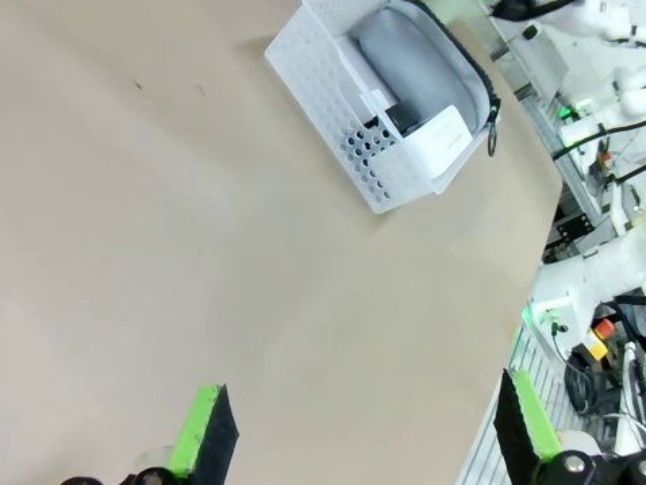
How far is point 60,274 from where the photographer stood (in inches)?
9.86

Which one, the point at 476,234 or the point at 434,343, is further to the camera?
the point at 476,234

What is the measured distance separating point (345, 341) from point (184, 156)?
0.619 ft

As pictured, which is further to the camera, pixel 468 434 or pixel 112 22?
pixel 468 434

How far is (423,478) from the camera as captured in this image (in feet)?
1.236

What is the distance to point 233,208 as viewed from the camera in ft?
1.172

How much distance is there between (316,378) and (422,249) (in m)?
0.214

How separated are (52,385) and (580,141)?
6.298ft

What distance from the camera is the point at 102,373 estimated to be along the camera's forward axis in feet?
0.807

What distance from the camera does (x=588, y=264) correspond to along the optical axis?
87.2cm

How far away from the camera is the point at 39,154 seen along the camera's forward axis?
0.873ft

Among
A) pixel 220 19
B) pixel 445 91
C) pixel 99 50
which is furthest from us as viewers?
pixel 445 91

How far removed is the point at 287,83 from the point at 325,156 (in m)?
0.082

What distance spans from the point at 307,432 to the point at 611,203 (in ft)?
6.890

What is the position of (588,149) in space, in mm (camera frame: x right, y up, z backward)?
(1132, 409, -1856)

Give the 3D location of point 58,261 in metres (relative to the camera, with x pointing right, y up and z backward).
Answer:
(-0.152, -0.010, -0.253)

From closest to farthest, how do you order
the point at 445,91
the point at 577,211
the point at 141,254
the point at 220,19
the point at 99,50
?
the point at 141,254 < the point at 99,50 < the point at 220,19 < the point at 445,91 < the point at 577,211

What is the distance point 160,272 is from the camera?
0.972 feet

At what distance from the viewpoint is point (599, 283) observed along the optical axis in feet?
2.800

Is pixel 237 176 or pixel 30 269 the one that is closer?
pixel 30 269

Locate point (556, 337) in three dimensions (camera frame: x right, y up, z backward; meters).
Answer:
(0.495, -0.198, -0.943)

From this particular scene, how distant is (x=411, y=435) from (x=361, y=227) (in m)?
0.192

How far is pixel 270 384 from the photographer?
1.046 feet
